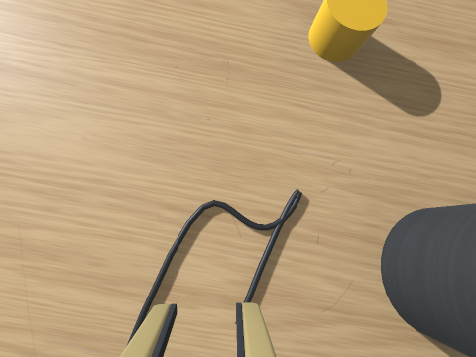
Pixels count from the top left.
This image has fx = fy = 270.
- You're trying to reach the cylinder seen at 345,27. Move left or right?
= right
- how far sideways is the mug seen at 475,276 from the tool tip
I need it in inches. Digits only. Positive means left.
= -3.9
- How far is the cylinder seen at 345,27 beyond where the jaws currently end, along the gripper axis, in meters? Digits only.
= 0.060
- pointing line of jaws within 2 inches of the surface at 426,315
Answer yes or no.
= no
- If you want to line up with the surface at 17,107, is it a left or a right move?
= left
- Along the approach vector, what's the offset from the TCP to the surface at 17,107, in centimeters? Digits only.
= 6.3
